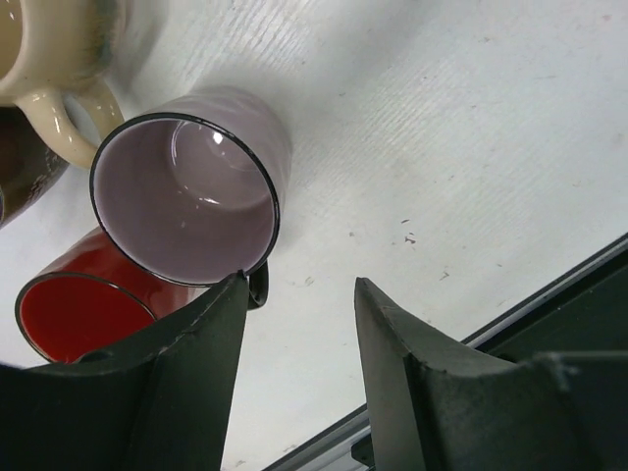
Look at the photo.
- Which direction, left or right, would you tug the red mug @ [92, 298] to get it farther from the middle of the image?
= left
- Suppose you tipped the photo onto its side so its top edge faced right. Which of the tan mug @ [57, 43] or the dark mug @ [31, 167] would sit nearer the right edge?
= the tan mug
